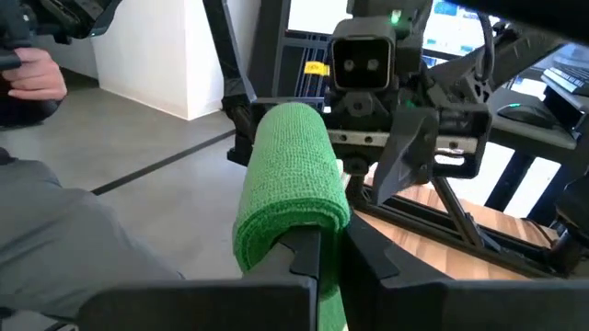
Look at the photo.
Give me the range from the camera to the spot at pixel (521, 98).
85.7 centimeters
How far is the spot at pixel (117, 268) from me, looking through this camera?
51.8 centimeters
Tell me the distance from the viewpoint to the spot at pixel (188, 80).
254.9 centimeters
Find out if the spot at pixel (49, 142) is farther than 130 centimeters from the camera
Yes
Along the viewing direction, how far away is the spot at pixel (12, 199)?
48.5 centimeters
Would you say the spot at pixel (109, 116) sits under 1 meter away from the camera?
No
